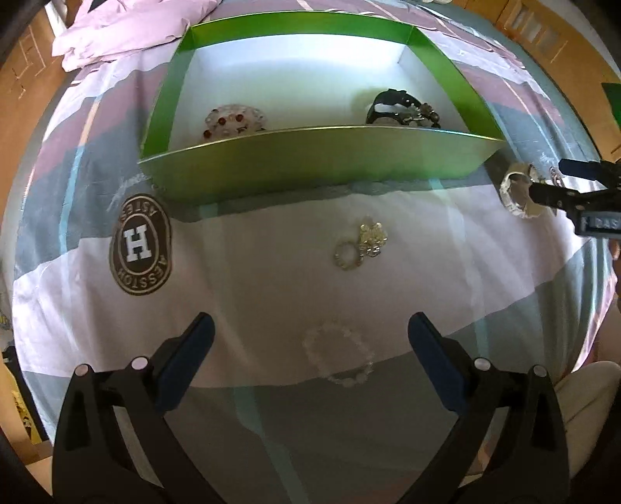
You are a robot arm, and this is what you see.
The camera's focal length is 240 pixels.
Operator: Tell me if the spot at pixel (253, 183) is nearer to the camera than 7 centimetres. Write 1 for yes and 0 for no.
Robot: 0
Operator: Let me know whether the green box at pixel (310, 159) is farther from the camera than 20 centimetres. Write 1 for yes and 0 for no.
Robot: 0
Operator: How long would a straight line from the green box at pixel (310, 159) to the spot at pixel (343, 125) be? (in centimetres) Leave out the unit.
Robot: 3.5
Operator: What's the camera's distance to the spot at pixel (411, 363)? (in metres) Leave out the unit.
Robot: 0.158
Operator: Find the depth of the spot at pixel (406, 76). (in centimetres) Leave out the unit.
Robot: 23.8
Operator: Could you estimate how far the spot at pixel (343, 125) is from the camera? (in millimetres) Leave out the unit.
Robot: 119
